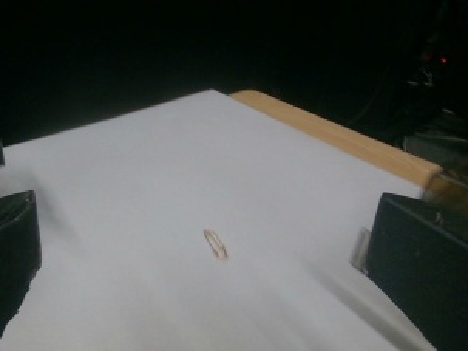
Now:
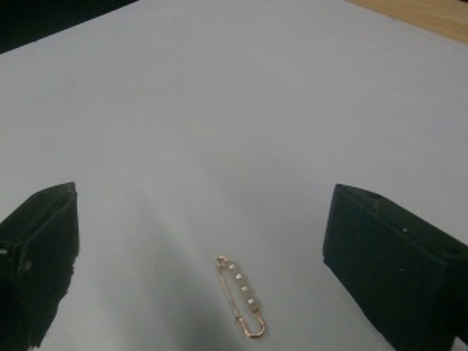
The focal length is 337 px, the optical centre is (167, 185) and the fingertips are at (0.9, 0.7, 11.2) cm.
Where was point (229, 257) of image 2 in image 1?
[212, 229]
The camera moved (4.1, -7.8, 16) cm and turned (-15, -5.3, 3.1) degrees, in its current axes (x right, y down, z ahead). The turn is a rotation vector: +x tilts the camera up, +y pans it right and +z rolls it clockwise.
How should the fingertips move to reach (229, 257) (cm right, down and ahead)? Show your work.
In image 1: (212, 229)
Lens distortion: small
With the camera's turn undone = (212, 229) rotated by (15, 5.3, -3.1) degrees = (244, 137)
Disparity in y = 137 - 257 = -120 px
Pixels from centre = 137 - 185 = -48 px
Depth = (focal length * move down - pixels from centre * move ahead) / disparity = (337 * (-7.8) - (-48) * 16) / (-120) = (-2628.6 - (-768)) / (-120) = -1860.6 / (-120) = 15.5 cm
Right of the camera = (x - centre x) * depth / focal length = (229 - 167) * 15.5 / 337 = 2.9 cm
Down from the camera = (y - centre y) * depth / focal length = (257 - 185) * 15.5 / 337 = 3.3 cm
From the fingertips = (right, down, depth) - fingertips = (2.9, 3.3, 15.5) - (0.9, 0.7, 11.2) = (2.0, 2.6, 4.3) cm
Between the fingers? no
